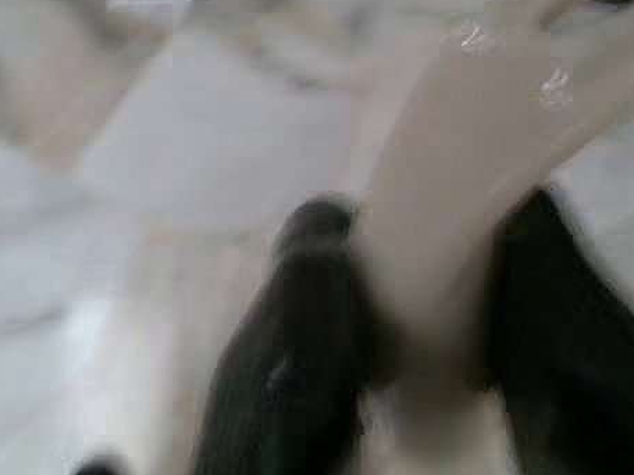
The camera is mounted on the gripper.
(1) Distance of pixel (213,128) from the lens in cm?
Solution: 78.0 cm
(2) What's the distance from my viewpoint to pixel (209,284) in cm?
Solution: 71.4 cm
(3) is the camera less than 30 cm away from pixel (49,396)
True or false?
Solution: false
(4) Of pixel (473,360) and pixel (161,15), which lies nearer to the camera?
Solution: pixel (473,360)
(5) How far from the camera would you say pixel (292,57) is in cm?
Solution: 78.3 cm
